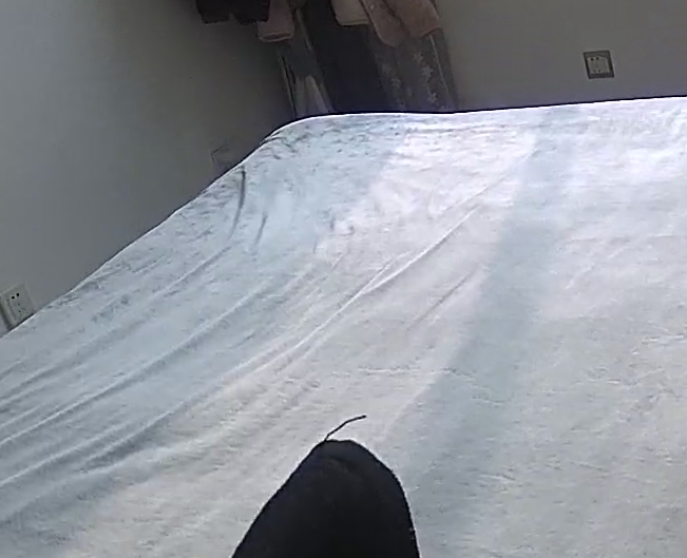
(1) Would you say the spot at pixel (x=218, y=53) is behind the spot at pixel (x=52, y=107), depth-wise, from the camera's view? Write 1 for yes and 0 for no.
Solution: 1
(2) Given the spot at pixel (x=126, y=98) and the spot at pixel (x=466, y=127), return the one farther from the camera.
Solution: The spot at pixel (x=126, y=98)
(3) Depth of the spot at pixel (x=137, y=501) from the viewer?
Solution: Approx. 2.0 feet
